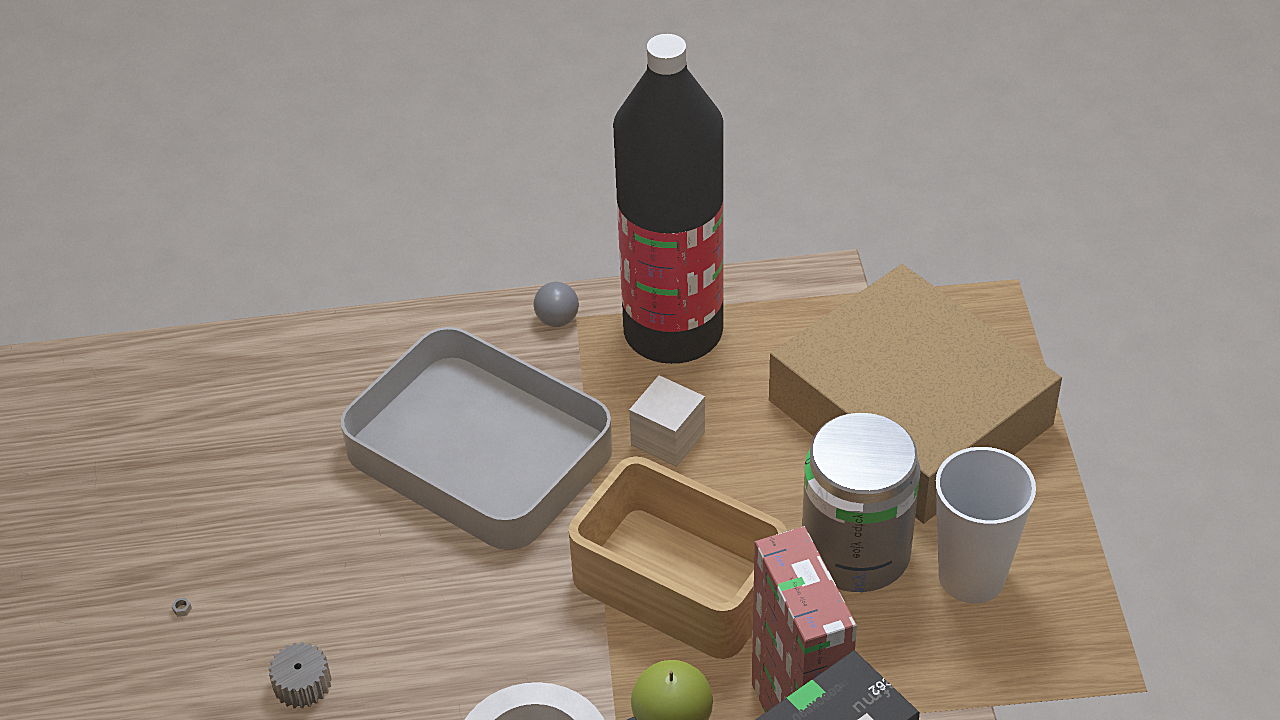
Query: I need to know: is the cup located at x=977, y=542 over 2 m from the camera?
Result: no
Query: Guess how far the nut located at x=179, y=603 is from the lens. (in metres)
Result: 1.58 m
Query: Camera distance of the surface at x=1153, y=241 (metres)?
Result: 2.86 m
Query: Of the gear located at x=300, y=675 and the ball located at x=556, y=304, which lies nearer to the camera?
Result: the gear
Query: In this picture, how far from the camera is the surface at x=540, y=10 (metres)?
Result: 3.26 m
Query: Which of the surface at x=767, y=621 or the surface at x=402, y=423 is the shorter distance from the camera?
Result: the surface at x=767, y=621
